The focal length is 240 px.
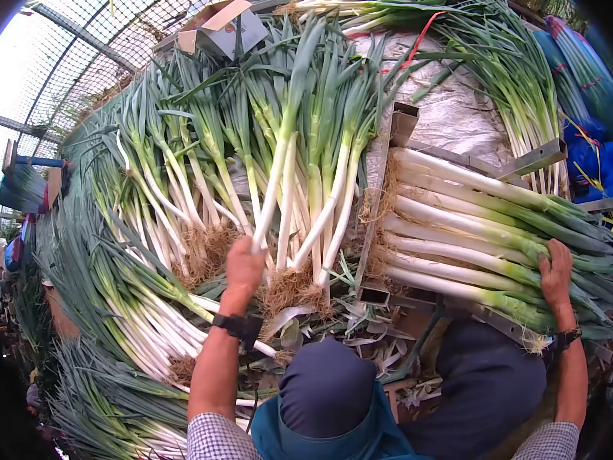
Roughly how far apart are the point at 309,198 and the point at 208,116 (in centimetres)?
43.5

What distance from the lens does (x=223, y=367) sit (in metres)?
0.308

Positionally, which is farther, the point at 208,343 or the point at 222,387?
the point at 208,343

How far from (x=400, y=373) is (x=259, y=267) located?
51.8 centimetres

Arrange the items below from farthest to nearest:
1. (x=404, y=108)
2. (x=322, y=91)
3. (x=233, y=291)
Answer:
(x=322, y=91) > (x=233, y=291) > (x=404, y=108)

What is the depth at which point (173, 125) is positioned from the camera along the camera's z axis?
2.134 feet

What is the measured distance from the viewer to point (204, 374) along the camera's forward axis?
0.294 metres

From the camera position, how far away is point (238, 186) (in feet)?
2.326

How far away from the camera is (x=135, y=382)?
0.574 meters

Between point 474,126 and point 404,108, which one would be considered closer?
point 404,108

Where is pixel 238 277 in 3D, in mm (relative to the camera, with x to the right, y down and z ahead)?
(-129, 90, 429)

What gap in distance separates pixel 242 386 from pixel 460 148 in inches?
43.01

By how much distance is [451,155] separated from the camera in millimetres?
430

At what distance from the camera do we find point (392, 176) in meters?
0.365

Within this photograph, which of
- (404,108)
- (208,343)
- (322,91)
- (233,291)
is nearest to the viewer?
(404,108)

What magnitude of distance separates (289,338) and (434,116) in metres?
0.805

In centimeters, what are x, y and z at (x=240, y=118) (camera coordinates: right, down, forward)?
(-19.7, -33.9, 64.0)

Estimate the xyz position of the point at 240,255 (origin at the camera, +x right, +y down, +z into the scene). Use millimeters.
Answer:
(-126, 48, 439)

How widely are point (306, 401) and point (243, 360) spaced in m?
0.485

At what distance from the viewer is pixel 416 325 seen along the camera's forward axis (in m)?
0.596

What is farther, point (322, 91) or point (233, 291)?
point (322, 91)

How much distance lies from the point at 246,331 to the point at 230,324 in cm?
4.1

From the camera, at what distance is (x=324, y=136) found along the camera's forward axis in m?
0.584
